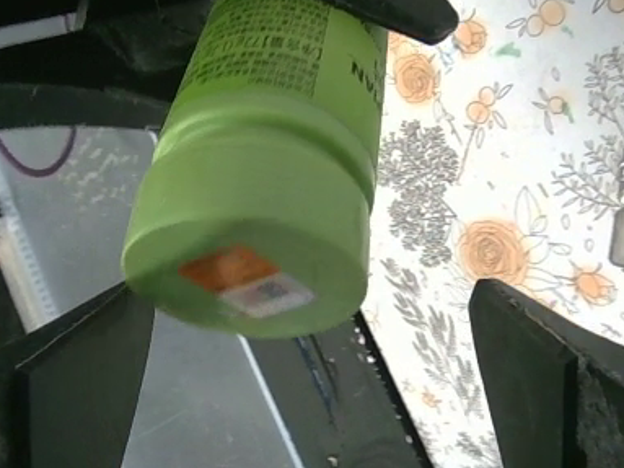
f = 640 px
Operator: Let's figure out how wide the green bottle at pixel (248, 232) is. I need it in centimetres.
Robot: approximately 4.7 centimetres
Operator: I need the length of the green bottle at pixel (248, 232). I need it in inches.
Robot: approximately 3.1 inches
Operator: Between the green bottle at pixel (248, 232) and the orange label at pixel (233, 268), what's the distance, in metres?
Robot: approximately 0.012 metres
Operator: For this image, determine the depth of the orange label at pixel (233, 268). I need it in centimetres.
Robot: approximately 12.3 centimetres
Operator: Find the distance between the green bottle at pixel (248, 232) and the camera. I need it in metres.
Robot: approximately 0.115 metres
